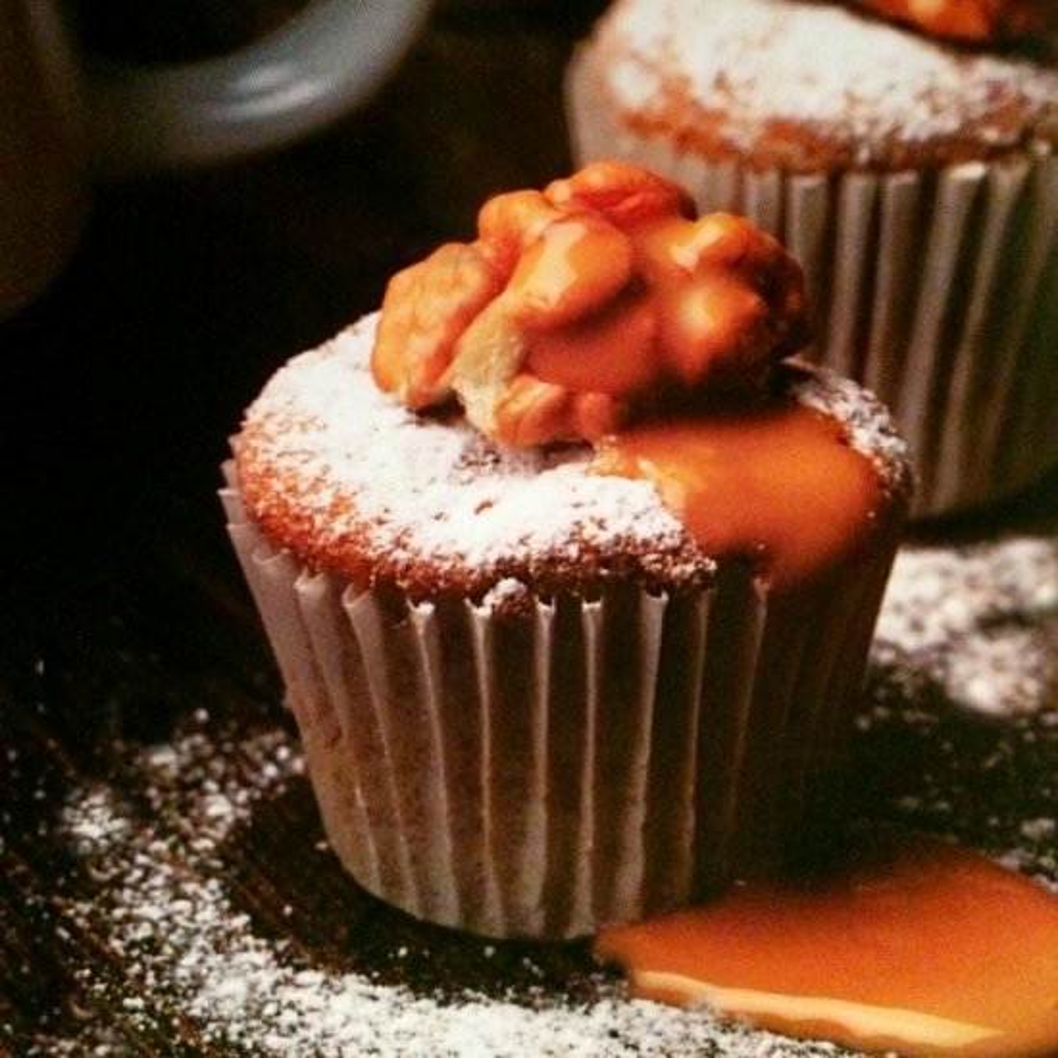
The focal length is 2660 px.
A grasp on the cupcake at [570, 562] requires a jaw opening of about 6.6 cm.
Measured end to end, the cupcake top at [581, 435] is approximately 6.4 cm.
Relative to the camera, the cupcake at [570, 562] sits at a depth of 25.7 cm.
